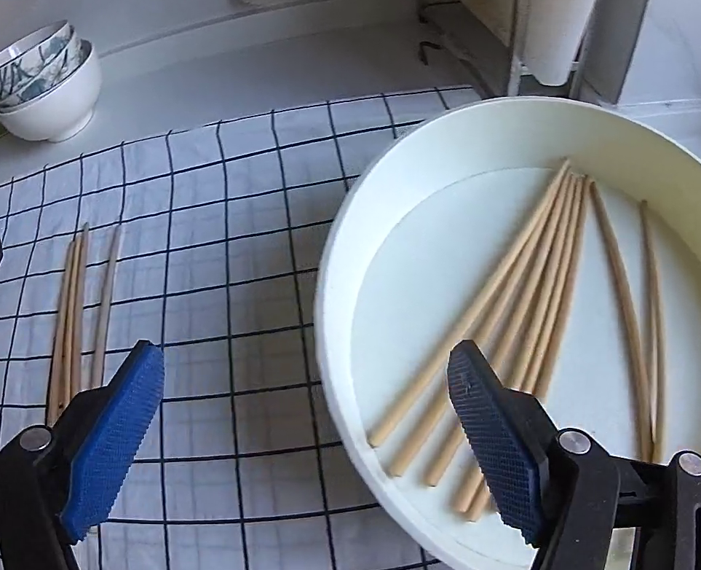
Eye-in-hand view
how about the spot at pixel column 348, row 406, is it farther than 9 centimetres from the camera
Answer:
Yes
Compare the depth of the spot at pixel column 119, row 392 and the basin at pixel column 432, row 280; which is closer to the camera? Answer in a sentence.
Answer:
It looks like the spot at pixel column 119, row 392 is nearer.
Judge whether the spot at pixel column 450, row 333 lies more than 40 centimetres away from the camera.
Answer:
No
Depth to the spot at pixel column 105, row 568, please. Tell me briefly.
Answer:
20.0 centimetres from the camera.
